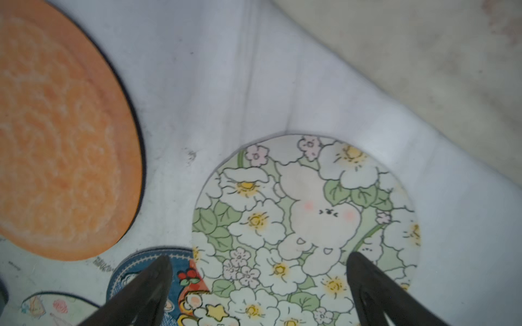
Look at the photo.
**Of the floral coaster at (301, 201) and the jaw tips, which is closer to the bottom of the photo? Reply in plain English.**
The jaw tips are closer to the bottom edge than the floral coaster at (301, 201).

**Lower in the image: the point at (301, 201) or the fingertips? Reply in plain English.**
In the image, the fingertips appear lower than the point at (301, 201).

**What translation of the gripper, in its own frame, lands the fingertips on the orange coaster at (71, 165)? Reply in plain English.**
165 mm left, 12 mm up and 78 mm forward in the gripper frame.

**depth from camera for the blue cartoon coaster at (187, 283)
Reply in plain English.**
Looks like 182 mm.

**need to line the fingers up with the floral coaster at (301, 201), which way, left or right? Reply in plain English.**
Should be right.

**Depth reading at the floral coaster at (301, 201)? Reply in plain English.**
I'd estimate 146 mm.

